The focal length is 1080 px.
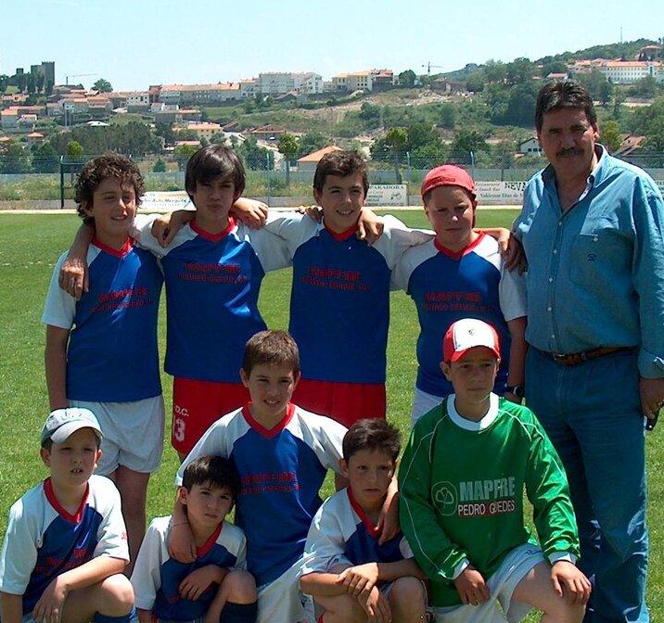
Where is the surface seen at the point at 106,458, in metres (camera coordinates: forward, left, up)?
(5.00, 1.05, -0.68)

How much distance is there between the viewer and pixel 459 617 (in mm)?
4217

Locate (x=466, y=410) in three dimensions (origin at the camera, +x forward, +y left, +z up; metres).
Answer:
(4.21, -0.52, -0.38)

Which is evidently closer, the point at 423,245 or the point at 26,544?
the point at 26,544

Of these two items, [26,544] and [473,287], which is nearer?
[26,544]

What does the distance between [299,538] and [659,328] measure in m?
1.71

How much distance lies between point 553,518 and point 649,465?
3.60 meters

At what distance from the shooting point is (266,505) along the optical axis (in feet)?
15.0

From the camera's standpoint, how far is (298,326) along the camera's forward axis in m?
5.20

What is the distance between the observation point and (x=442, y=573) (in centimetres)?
408

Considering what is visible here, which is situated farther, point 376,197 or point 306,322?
point 376,197

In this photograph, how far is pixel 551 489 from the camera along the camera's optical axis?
164 inches

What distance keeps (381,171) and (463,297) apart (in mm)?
48123

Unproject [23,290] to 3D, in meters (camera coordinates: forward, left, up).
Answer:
(17.28, 4.95, 0.33)

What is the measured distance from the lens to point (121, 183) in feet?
15.9

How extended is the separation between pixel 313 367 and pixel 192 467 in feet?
3.07

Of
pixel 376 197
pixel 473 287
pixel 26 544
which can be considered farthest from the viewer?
pixel 376 197

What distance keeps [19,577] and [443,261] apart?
7.43ft

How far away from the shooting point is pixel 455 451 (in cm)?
419

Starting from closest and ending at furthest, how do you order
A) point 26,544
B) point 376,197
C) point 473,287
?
point 26,544 → point 473,287 → point 376,197

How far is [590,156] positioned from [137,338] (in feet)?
7.13

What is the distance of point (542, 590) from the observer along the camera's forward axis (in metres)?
4.02

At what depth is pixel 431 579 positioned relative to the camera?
417 centimetres
